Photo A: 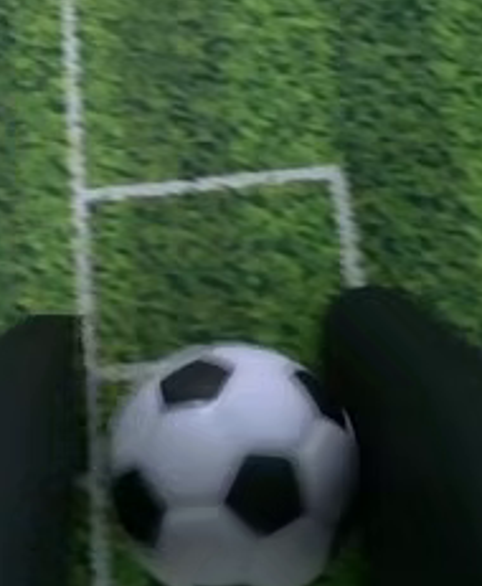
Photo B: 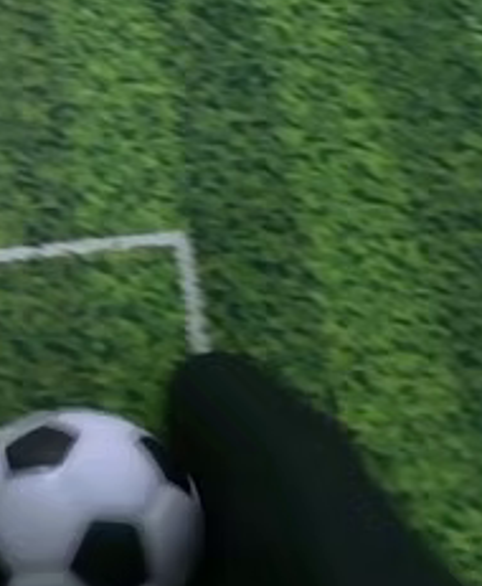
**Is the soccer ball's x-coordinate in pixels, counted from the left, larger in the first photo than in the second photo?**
yes

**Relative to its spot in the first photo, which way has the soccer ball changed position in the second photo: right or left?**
left

